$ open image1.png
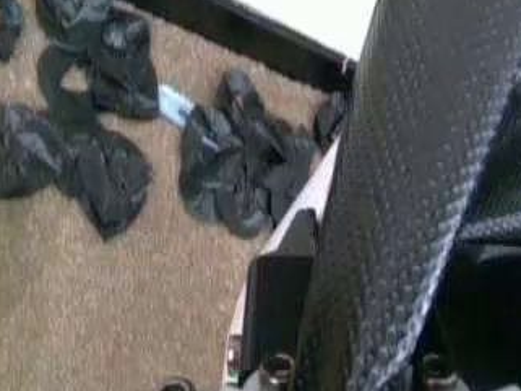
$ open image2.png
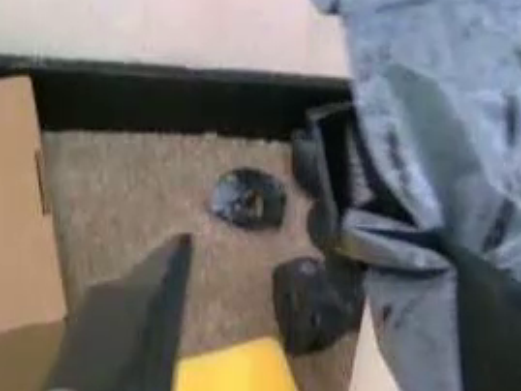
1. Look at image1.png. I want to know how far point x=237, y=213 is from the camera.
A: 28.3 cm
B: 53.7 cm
B
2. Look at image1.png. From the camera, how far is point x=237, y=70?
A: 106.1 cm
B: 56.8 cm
B
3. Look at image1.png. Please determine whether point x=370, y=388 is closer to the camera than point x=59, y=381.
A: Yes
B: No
A
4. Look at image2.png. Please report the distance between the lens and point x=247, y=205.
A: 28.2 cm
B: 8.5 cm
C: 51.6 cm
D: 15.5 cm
C
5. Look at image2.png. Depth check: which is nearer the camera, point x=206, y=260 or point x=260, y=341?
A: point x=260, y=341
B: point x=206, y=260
A
